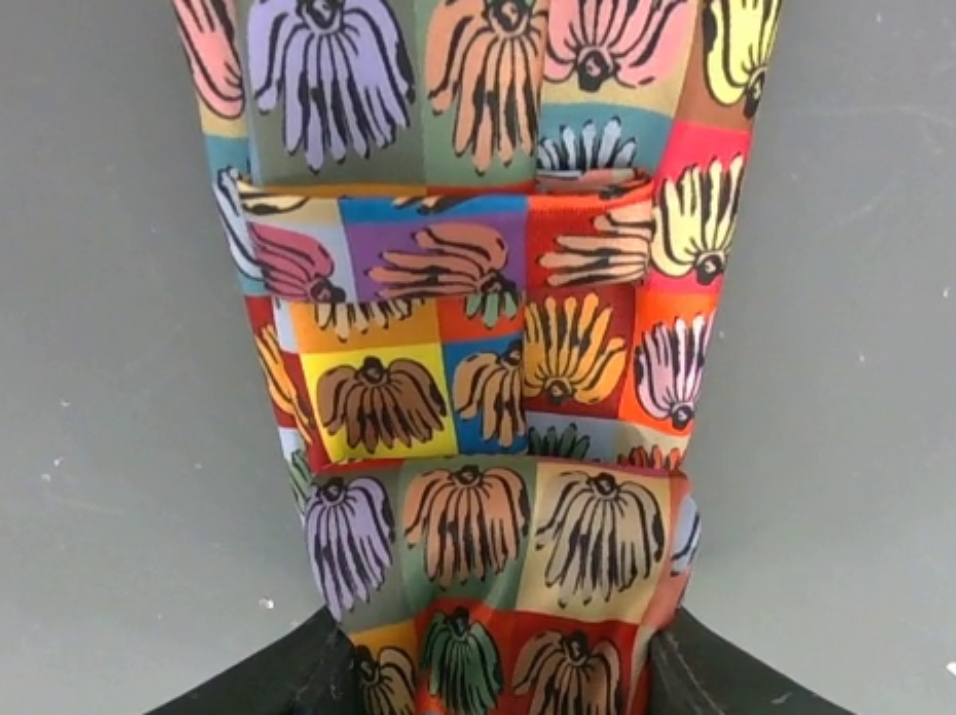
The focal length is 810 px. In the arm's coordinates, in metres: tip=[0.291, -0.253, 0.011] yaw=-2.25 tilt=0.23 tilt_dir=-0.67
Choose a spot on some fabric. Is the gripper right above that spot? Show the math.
Fabric: pixel (475, 187)
Spot straight below the gripper: (503, 581)
Error right in the picture ≈ -0.002 m
Error up in the picture ≈ 0.077 m
Picture right, in the arm's axes = (cos(yaw), sin(yaw)) = (cos(-2.25), sin(-2.25)) = (-0.628, -0.778)
Picture up, in the arm's axes = (-sin(yaw), cos(yaw)) = (0.778, -0.628)
Move = error right × picture right + error up × picture up = -0.002 × (-0.628, -0.778) + 0.077 × (0.778, -0.628) = (0.061, -0.047) m
New position = tip + move = (0.291, -0.253) + (0.061, -0.047) = (0.352, -0.300) m
Length of the move = √(0.061² + (-0.047)²) = 0.077 m
Lined up (within 0.02 m)? 0.077 ≥ 0.02, so no
